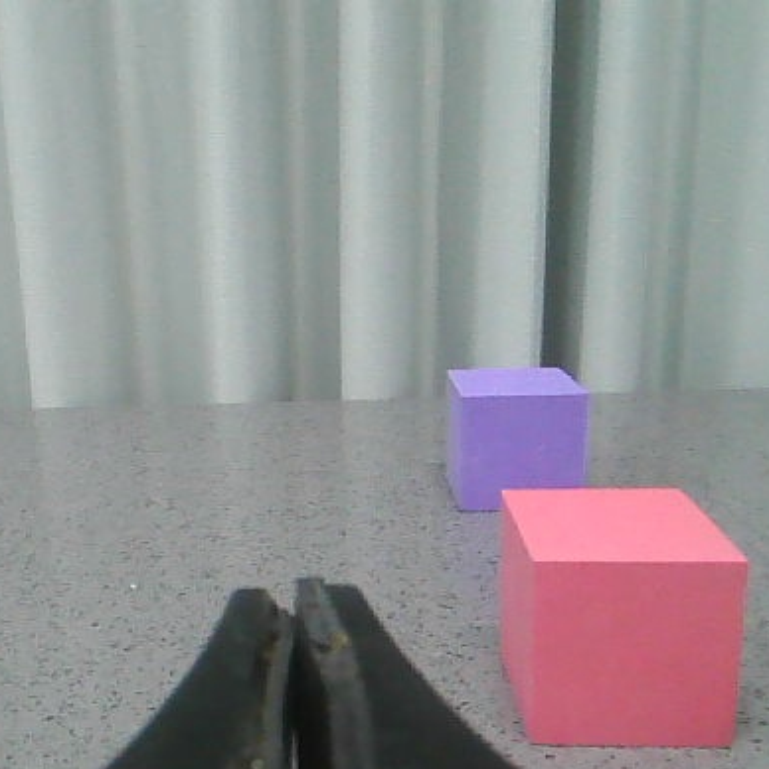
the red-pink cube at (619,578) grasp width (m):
0.076
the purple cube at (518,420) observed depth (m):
0.472
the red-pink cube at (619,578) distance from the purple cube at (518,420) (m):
0.201
